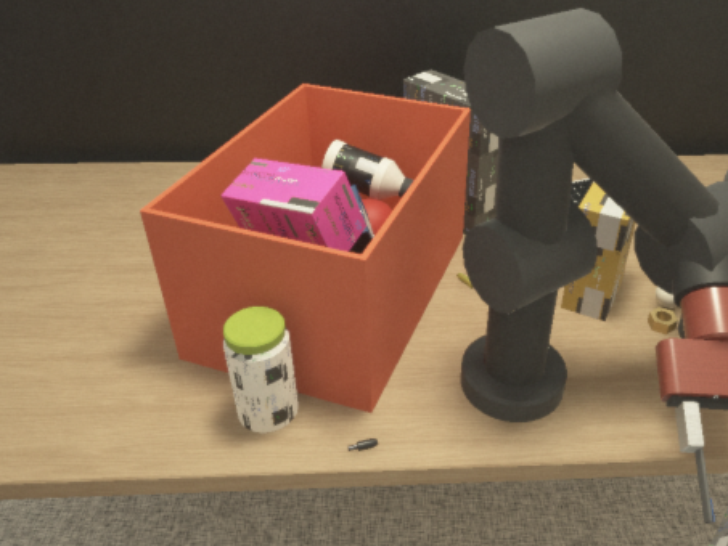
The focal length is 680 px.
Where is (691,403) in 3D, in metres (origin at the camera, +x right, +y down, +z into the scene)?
(0.298, 0.119, 0.597)

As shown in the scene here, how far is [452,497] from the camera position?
153.0cm

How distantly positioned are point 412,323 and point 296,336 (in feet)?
0.589

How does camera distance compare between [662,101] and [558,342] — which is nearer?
[558,342]

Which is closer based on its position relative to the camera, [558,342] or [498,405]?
[498,405]

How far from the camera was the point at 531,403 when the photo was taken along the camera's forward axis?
2.449 ft

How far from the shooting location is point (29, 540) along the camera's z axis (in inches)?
59.37

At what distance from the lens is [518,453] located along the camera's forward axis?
2.407ft

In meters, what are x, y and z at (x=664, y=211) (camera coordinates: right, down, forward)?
(0.289, -0.059, 0.627)

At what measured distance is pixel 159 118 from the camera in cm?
127.3

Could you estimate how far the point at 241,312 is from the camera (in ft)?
2.405

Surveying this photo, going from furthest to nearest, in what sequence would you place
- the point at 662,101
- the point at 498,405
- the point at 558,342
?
the point at 662,101
the point at 558,342
the point at 498,405

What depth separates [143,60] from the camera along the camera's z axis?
120.7 centimetres

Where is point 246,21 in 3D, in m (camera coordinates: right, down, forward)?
(-0.199, -0.429, 1.161)

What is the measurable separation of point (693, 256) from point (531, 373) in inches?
8.61

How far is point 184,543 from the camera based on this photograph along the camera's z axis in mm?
1480

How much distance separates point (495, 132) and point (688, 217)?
213 millimetres

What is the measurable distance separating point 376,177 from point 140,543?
1.009 m

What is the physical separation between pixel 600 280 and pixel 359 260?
0.373 m

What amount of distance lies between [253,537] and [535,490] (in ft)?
2.067

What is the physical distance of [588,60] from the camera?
0.550m

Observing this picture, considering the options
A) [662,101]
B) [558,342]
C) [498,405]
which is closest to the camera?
[498,405]
